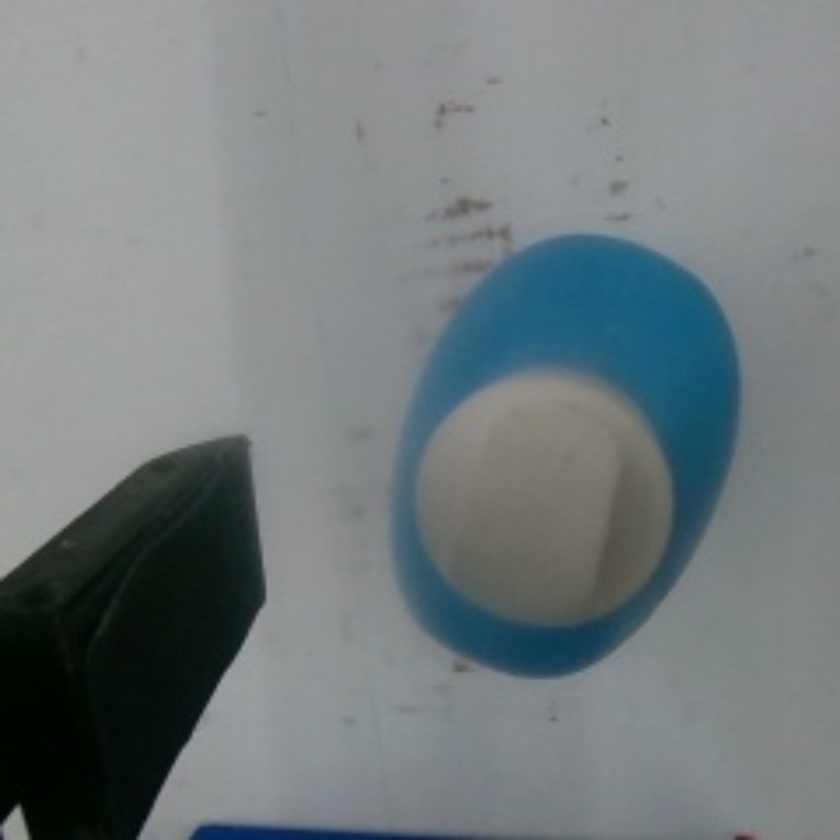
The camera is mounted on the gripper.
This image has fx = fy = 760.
What's the actual width across the white cap at pixel (544, 474)? I need it in centimetres. Use a full sentence.
=> From the image, the width of the white cap at pixel (544, 474) is estimated at 3.1 centimeters.
Give me the range from the camera to the white cap at pixel (544, 474). I need it in centimetres. Use a full sentence.
=> The camera's distance to the white cap at pixel (544, 474) comes out to 8.4 centimeters.
